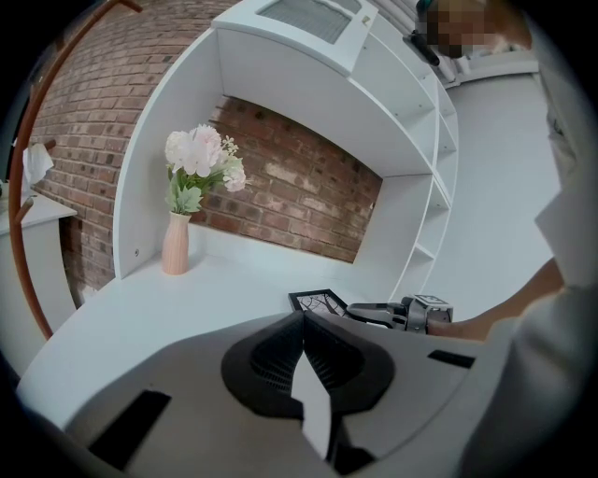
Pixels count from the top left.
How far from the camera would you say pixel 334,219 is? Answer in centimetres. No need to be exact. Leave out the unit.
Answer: 61
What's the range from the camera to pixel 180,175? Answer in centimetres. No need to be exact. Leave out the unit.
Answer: 17
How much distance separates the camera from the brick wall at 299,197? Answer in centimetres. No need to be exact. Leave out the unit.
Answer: 53
